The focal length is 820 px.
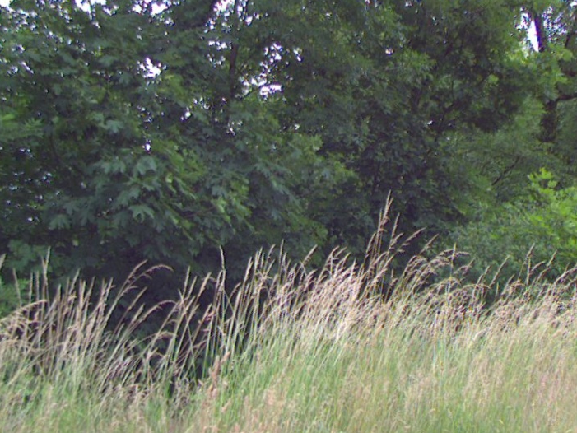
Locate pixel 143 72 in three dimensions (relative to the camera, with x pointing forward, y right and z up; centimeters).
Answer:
(947, -170, 161)

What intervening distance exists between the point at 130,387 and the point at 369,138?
494 centimetres

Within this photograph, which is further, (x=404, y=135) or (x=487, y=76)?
(x=487, y=76)

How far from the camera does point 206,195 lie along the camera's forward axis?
828 centimetres

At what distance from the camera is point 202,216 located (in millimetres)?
8567

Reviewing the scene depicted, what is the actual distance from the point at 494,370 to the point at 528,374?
0.47 m

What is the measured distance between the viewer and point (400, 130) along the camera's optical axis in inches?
475

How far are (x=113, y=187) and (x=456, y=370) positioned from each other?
12.0 ft

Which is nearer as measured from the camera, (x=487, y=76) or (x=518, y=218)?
(x=518, y=218)

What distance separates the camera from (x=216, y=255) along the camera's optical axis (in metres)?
9.89

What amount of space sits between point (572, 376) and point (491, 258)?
3392 mm

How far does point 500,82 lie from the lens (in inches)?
491

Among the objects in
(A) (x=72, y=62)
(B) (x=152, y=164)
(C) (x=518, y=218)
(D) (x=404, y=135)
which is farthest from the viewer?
(D) (x=404, y=135)

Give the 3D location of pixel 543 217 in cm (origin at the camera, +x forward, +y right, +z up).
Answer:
(955, 289, -2)

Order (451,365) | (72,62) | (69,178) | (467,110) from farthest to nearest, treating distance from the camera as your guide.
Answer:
1. (467,110)
2. (69,178)
3. (72,62)
4. (451,365)

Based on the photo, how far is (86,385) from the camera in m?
11.2

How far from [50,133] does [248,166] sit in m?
2.42

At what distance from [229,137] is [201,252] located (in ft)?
4.54

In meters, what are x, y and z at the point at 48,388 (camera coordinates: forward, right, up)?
(10.66, -3.22, -2.22)

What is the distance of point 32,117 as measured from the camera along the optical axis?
25.1 feet

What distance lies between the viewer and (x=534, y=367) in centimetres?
636

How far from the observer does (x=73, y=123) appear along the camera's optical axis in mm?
8151

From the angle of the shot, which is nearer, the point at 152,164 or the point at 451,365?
the point at 451,365
